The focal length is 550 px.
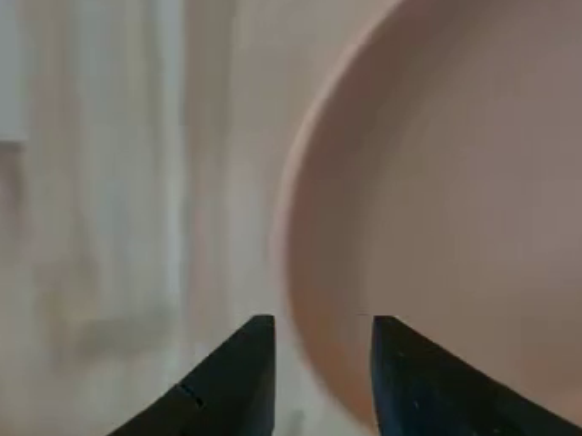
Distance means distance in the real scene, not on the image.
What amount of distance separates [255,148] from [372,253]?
5.4cm

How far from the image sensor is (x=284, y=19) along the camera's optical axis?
0.152 m

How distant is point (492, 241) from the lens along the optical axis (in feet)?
0.623

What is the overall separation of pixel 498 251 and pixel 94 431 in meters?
0.157

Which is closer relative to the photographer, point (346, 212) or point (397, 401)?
point (397, 401)

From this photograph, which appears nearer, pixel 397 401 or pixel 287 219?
pixel 397 401

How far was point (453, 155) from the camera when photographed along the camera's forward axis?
17.6 centimetres

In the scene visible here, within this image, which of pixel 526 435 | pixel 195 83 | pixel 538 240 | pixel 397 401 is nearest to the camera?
pixel 526 435

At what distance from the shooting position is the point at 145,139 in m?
0.157

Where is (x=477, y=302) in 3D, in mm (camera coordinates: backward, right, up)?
(-199, 67, -31)

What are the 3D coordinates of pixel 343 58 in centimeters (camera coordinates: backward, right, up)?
(-15.7, 1.5, 4.5)

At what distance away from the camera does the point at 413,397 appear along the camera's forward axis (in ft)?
0.262

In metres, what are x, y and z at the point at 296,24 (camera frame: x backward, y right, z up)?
(-0.153, 0.001, 0.053)

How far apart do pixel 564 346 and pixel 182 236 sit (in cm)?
15.4

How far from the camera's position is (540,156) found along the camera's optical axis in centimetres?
18.1

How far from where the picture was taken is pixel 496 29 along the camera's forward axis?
163mm

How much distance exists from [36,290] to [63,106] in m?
0.059

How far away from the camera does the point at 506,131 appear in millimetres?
175

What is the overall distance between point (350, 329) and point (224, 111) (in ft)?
0.269

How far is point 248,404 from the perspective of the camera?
0.068 metres

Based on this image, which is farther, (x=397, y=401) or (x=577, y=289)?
(x=577, y=289)

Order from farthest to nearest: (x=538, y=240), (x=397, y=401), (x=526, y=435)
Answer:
(x=538, y=240)
(x=397, y=401)
(x=526, y=435)

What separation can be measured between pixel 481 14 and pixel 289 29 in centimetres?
5.6
